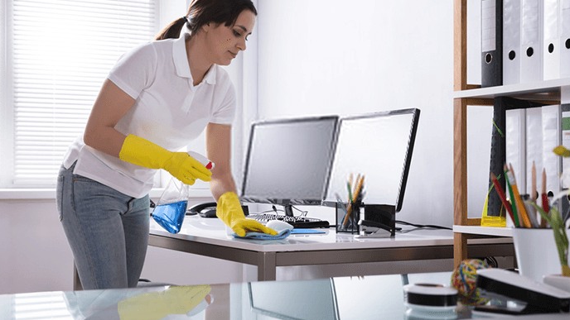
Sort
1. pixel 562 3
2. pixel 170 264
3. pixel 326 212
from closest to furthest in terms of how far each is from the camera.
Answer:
pixel 562 3, pixel 326 212, pixel 170 264

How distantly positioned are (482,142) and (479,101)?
16.9 inches

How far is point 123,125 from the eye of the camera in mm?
1874

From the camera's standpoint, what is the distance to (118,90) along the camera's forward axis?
1743 millimetres

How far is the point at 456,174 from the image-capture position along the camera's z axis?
5.39ft

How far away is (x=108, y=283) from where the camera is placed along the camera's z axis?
1770 millimetres

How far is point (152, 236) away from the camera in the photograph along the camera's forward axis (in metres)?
2.17

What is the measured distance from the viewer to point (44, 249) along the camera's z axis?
330cm

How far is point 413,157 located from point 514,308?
1.65m

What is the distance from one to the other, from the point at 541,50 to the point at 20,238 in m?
2.70

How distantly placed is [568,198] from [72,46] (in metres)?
2.93

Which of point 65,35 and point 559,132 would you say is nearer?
point 559,132

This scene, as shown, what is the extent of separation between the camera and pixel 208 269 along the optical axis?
3.59 m

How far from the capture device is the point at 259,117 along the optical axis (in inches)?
142

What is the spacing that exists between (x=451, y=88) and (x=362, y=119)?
319 mm

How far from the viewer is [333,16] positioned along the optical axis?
289 centimetres

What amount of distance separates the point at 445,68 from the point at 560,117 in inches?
32.6

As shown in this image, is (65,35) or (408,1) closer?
(408,1)

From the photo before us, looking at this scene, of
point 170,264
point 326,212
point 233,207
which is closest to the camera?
point 233,207

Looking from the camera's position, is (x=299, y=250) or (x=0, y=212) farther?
(x=0, y=212)

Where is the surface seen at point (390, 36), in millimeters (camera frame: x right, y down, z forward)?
(409, -478, 2495)

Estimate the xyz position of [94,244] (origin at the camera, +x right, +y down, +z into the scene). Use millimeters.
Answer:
(-512, 228, 1758)

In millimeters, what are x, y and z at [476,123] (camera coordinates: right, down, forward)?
(626, -119, 2096)
